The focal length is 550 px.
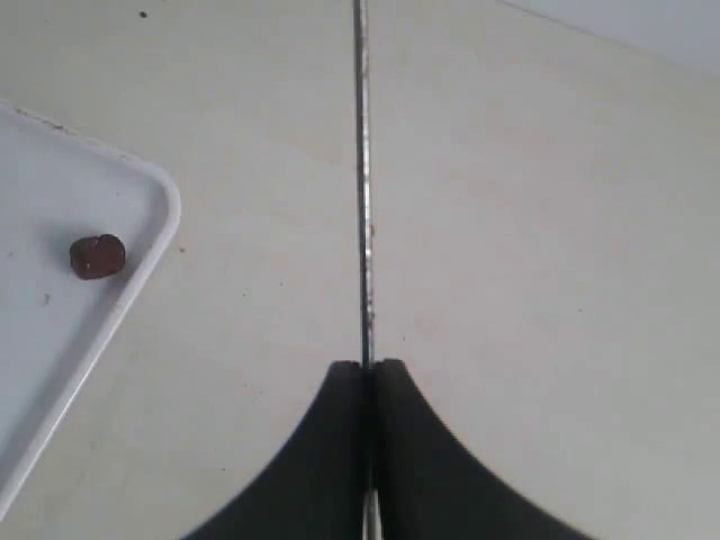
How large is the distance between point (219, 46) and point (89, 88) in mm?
81

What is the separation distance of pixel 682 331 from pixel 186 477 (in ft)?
0.89

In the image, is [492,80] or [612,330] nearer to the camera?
[612,330]

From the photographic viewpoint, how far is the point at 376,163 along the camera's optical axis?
1.087 ft

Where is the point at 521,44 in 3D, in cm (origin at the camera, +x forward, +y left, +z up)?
(36.9, -10.8, 13.5)

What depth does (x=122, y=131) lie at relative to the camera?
1.065 ft

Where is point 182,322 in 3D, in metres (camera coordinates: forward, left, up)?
(0.290, 0.091, -0.039)

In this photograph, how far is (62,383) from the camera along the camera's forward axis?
27.0cm

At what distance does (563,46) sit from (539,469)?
0.869ft

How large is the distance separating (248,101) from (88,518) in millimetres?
235

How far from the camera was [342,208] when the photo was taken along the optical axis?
0.32 metres

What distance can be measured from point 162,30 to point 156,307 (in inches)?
7.03

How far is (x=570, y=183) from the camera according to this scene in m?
0.34

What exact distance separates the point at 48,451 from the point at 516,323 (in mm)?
242

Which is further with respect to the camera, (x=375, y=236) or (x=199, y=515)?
(x=375, y=236)

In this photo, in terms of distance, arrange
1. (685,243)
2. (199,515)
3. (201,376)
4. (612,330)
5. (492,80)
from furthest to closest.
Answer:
(492,80)
(685,243)
(612,330)
(201,376)
(199,515)

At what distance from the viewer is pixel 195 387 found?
0.28 metres

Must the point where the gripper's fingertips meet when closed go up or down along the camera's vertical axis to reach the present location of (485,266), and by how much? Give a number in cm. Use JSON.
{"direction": "up", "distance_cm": 2.3}

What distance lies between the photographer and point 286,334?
29.2cm

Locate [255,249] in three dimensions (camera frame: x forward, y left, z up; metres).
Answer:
(0.307, 0.057, -0.001)

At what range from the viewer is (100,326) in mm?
280

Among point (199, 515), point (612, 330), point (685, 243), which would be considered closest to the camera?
point (199, 515)

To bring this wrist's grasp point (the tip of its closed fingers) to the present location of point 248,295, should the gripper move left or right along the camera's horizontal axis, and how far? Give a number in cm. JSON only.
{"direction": "left", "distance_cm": 6.1}

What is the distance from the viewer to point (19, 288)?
28.7 centimetres

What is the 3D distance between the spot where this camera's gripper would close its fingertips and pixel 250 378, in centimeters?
17.5

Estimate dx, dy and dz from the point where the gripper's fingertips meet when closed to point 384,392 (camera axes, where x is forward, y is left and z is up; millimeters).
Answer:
(-20, -3, 8)
